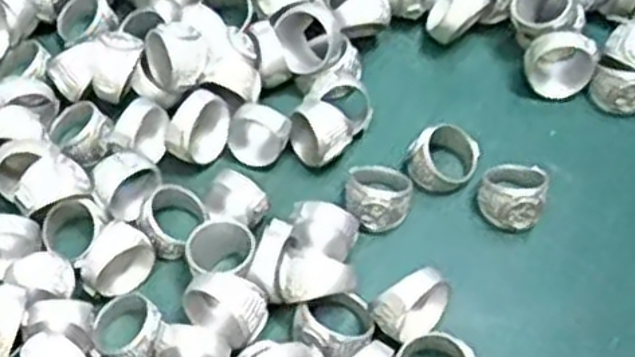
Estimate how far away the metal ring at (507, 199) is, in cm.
33.2
